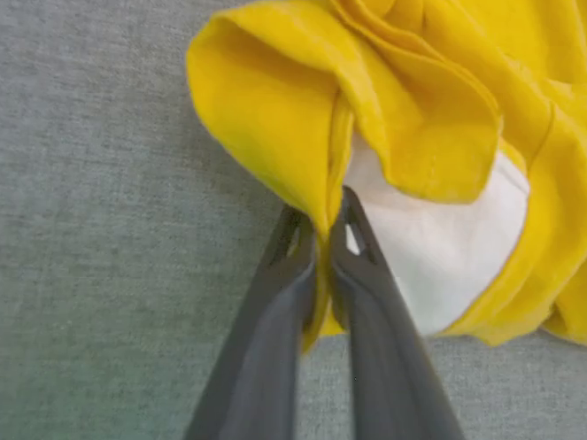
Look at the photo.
**Question:** Is the point at 336,12 less than 20 cm from the camera? Reply YES or NO.
**Answer:** YES.

**Question:** Pick the nearer of the point at 122,414 and the point at 549,320.
**Answer:** The point at 122,414 is closer.

**Question:** quick q: the point at 101,228 under 5 cm from the cam? Reply YES or NO.
**Answer:** NO.

